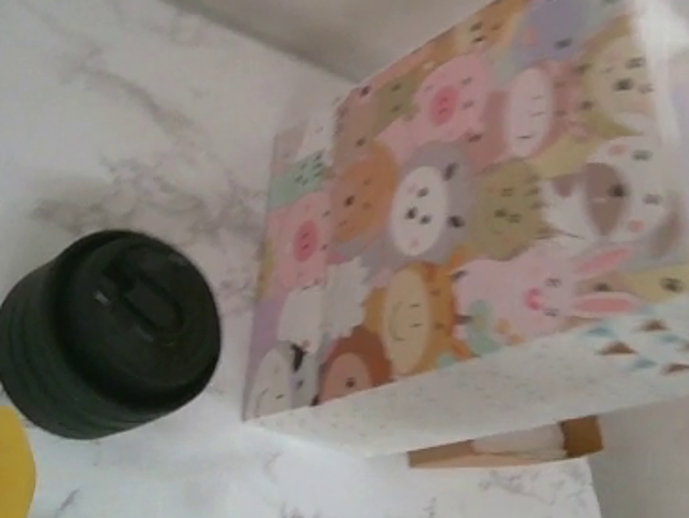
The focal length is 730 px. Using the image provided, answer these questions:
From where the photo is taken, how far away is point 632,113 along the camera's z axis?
304 mm

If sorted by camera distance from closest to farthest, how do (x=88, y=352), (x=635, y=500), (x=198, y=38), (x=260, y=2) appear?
1. (x=88, y=352)
2. (x=198, y=38)
3. (x=260, y=2)
4. (x=635, y=500)

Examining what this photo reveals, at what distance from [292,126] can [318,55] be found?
11.7 centimetres

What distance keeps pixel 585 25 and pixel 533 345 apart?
156 mm

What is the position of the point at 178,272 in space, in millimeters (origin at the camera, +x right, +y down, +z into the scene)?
(-78, 6, 351)

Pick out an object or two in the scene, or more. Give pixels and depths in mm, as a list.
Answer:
- patterned bag (505, 208): 340 mm

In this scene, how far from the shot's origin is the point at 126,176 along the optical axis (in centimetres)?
42.3

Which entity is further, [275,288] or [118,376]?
[275,288]

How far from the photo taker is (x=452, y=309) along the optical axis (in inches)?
13.62

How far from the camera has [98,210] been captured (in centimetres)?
40.2

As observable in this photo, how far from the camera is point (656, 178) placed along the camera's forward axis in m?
0.287

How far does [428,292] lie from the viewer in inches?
14.21

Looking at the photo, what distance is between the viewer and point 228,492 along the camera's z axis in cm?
40.9

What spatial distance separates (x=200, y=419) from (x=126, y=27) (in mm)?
244

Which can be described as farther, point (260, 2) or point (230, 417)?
point (260, 2)

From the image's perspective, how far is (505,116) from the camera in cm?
35.8

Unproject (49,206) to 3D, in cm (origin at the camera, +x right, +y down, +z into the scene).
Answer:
(-15.1, -2.7, 38.3)

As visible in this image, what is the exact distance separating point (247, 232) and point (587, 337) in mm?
246
